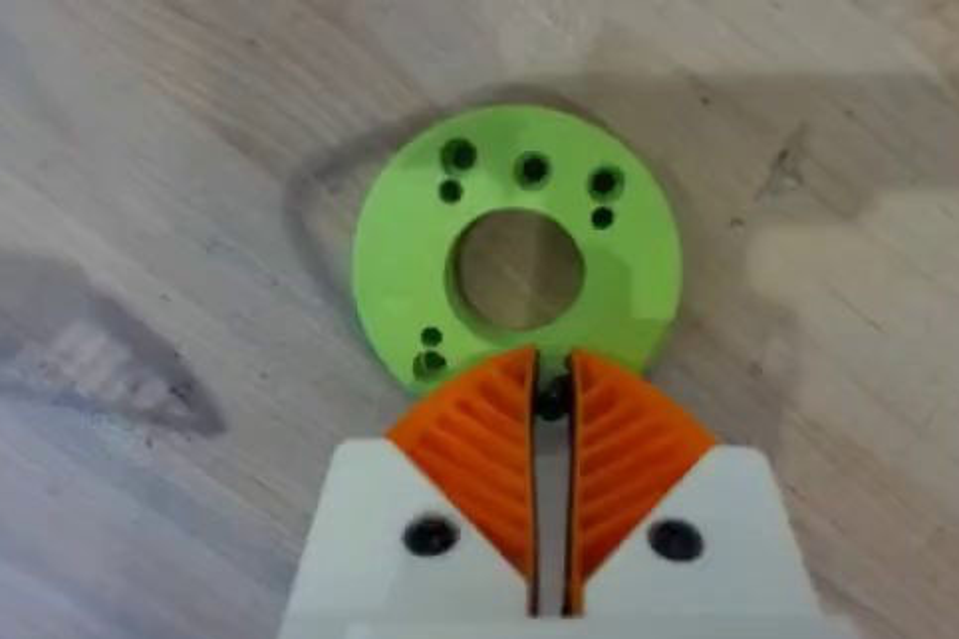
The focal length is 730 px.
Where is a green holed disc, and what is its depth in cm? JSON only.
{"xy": [505, 157], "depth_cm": 19.4}
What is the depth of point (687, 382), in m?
0.226
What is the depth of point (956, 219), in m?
0.214
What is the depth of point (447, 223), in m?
0.197
